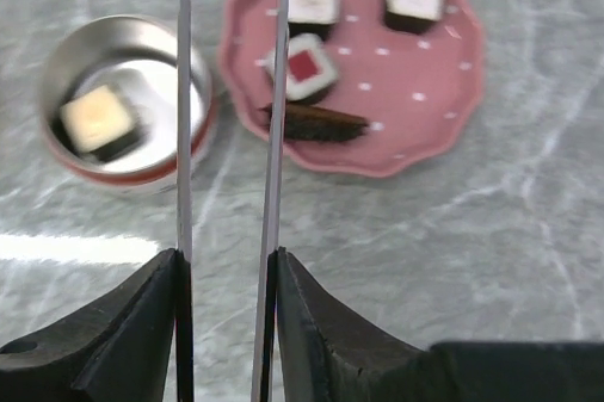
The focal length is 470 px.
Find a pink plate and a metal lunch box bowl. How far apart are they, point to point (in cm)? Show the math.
Pink plate: at (414, 85), depth ≈ 35.3 cm
Metal lunch box bowl: at (128, 51), depth ≈ 33.8 cm
Difference in the image plane ≈ 21.3 cm
Depth difference = 35.3 - 33.8 = 1.5 cm
Distance = √(difference in the image plane² + depth difference²) = √(21.3² + 1.5²) = 21.4 cm
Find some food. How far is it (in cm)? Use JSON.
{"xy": [414, 4], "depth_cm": 34.2}
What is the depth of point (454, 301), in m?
0.328
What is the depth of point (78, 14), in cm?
36.9
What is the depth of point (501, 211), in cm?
34.3
